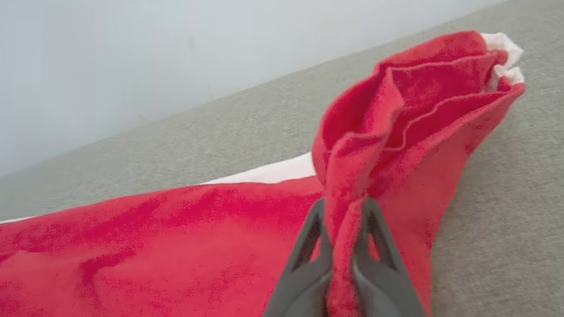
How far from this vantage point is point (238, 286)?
0.194m

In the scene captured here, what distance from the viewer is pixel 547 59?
24.4 cm

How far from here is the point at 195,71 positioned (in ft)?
1.680

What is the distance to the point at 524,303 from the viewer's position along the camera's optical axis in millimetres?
137

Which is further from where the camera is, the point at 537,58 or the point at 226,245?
the point at 537,58

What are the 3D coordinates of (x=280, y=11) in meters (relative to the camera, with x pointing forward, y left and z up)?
(0.455, 0.000, 0.156)

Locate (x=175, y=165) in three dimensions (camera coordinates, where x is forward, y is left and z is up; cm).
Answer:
(33.9, 8.2, -0.6)

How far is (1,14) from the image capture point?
0.503 metres

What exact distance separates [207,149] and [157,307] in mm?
157

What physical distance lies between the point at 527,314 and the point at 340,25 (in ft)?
1.247

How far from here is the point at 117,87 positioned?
53.9cm

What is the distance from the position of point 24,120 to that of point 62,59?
0.397 feet

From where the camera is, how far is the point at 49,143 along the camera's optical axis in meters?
0.607

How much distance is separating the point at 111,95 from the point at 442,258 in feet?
1.593

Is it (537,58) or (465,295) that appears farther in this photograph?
(537,58)

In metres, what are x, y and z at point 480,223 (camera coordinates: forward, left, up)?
(0.172, -0.091, -0.029)

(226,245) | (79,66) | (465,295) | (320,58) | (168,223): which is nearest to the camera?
(465,295)

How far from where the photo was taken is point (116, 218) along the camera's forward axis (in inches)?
10.02

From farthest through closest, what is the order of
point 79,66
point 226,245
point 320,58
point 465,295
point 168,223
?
point 79,66, point 320,58, point 168,223, point 226,245, point 465,295

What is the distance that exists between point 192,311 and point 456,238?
129mm

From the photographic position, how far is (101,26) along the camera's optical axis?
496 mm

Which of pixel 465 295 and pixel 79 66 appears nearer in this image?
pixel 465 295

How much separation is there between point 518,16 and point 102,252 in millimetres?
342
